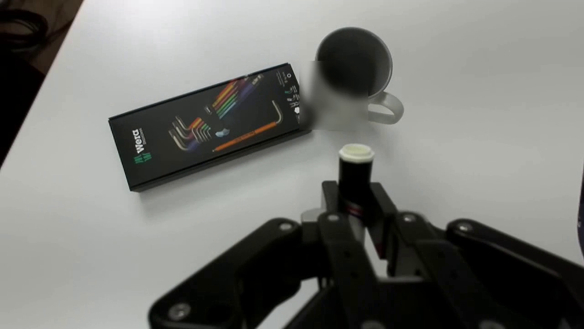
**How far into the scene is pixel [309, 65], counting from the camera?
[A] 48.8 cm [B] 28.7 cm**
[A] 48.8 cm

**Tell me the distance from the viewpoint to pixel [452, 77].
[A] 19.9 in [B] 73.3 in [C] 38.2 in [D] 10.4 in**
[A] 19.9 in

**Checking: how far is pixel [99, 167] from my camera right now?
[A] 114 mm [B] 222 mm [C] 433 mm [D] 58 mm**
[C] 433 mm

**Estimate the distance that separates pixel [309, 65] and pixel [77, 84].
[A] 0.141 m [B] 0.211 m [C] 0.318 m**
[C] 0.318 m

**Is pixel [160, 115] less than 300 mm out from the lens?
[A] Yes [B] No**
[B] No

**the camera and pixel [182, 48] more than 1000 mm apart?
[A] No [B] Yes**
[A] No

